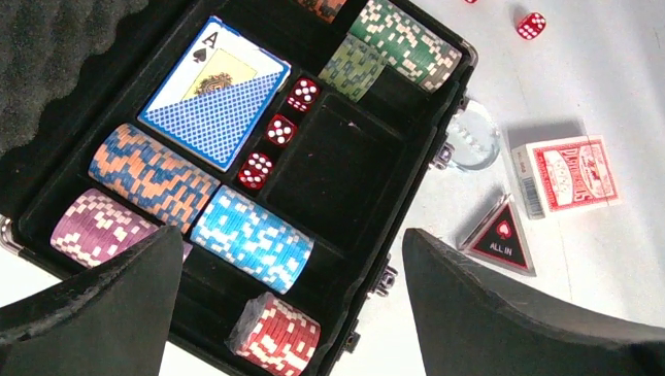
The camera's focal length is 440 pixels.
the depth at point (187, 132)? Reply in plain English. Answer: Measured from the camera, point (187, 132) is 27.6 cm away.
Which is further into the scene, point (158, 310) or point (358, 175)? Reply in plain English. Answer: Comparing how far point (158, 310) and point (358, 175) are from the camera, the farther is point (358, 175).
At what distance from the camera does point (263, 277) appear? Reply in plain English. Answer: The estimated depth of point (263, 277) from the camera is 26.4 cm.
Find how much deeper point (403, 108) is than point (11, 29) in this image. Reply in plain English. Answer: From the camera, point (403, 108) is more distant than point (11, 29) by 16.1 cm.
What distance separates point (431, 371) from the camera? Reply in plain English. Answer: The z-distance from the camera to point (431, 371) is 12.3 cm.
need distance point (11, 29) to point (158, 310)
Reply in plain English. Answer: The real-world distance between point (11, 29) and point (158, 310) is approximately 16.9 cm.
